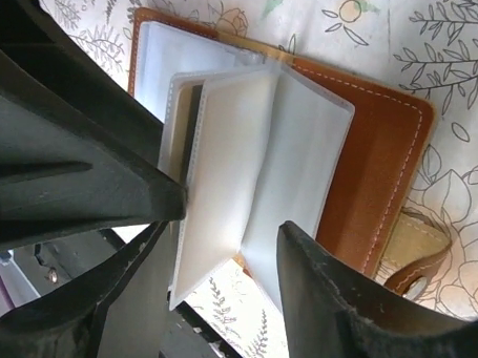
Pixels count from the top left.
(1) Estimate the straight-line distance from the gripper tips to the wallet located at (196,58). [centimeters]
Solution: 9.6
